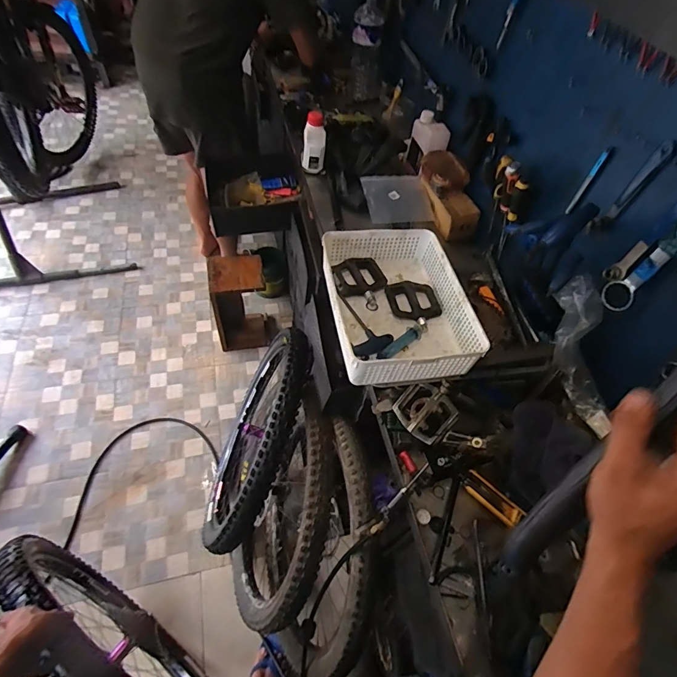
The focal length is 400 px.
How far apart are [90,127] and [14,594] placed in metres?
2.43

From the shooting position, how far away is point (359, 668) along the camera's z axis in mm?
1090

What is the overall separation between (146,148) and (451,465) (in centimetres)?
258.2

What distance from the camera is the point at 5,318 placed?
1683mm

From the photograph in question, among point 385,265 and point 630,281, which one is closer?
point 630,281

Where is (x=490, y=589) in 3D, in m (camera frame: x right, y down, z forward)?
(0.238, 0.393, 0.607)

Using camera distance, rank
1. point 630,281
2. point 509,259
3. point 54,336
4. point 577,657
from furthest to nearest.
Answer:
point 54,336
point 509,259
point 630,281
point 577,657

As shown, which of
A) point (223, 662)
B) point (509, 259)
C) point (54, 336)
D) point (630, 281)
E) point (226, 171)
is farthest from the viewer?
point (54, 336)

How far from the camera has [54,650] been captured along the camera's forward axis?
616mm

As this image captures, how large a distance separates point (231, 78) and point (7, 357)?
1379 millimetres

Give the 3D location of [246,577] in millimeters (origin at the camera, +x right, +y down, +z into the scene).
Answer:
(-270, 705, 1154)

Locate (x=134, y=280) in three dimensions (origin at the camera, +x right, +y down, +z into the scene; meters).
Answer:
(-0.964, -0.272, 1.889)

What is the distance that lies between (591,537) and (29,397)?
1.84 metres

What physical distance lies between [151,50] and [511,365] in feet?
4.28

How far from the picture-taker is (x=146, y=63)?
3.898ft

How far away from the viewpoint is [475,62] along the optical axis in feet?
3.17

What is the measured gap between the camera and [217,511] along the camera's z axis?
1.24m

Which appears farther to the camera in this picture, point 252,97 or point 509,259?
point 252,97

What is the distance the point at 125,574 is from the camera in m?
1.23

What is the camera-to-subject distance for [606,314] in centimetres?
72.6

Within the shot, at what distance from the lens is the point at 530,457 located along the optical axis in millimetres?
699

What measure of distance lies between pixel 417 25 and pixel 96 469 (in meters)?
1.78

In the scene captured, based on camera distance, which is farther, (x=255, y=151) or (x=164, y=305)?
(x=164, y=305)
